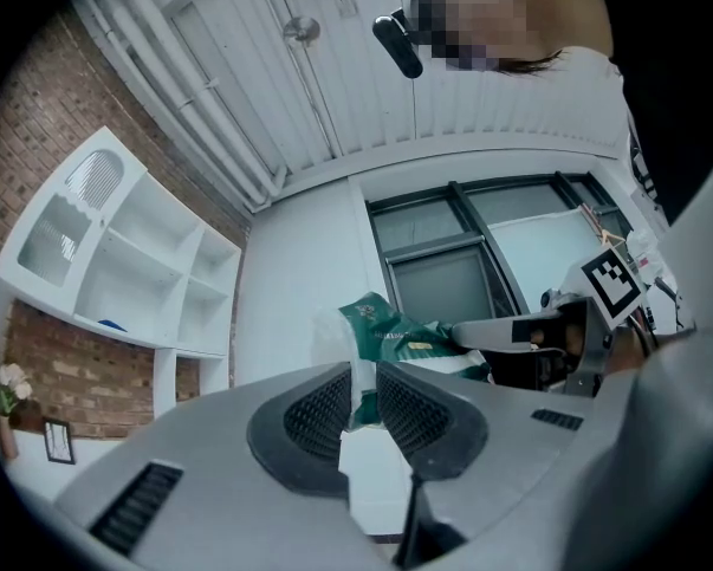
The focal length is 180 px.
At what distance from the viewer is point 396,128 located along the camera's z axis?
125.2 centimetres

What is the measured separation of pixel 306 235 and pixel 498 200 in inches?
75.40

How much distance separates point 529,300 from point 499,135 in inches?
69.35

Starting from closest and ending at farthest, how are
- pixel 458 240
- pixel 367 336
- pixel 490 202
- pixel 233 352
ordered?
pixel 367 336, pixel 233 352, pixel 458 240, pixel 490 202

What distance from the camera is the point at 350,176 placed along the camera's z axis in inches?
58.15

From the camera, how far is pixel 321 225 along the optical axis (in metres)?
1.362

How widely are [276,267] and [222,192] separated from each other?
0.847 meters

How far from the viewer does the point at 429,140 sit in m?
1.343

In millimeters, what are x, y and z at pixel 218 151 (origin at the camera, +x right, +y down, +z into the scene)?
(-958, -896, 865)

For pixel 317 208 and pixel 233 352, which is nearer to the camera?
pixel 233 352

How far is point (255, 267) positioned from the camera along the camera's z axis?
1371 mm

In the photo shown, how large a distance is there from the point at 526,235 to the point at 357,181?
1609 millimetres

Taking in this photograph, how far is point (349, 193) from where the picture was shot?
56.23 inches

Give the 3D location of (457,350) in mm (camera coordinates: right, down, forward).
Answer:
(95, 63, 152)

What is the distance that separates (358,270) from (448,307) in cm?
75.1

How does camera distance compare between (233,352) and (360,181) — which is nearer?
(233,352)

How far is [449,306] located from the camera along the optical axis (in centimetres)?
126.5

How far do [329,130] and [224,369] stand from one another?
73.00 inches

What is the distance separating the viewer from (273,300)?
121.3 cm

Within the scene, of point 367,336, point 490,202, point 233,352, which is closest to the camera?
point 367,336

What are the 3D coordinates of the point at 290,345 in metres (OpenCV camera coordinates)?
(-0.416, 0.380, 1.068)

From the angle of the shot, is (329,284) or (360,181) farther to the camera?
(360,181)

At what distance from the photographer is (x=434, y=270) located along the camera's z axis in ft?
4.451
